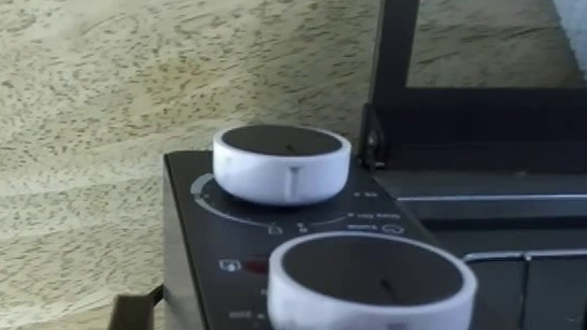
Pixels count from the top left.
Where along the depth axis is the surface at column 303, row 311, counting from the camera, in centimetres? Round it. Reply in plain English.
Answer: The distance between the lens and the surface at column 303, row 311 is 15 cm.
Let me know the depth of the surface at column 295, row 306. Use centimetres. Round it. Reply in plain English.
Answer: From the viewpoint of this photo, the surface at column 295, row 306 is 15 cm away.
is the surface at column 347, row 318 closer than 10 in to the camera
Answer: yes
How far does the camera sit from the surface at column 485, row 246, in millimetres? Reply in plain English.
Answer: Looking through the camera, the surface at column 485, row 246 is about 278 mm away.
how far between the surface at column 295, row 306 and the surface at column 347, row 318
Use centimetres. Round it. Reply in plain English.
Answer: The surface at column 295, row 306 and the surface at column 347, row 318 are 1 cm apart.
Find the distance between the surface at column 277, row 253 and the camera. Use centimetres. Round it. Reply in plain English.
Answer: The depth of the surface at column 277, row 253 is 17 cm.
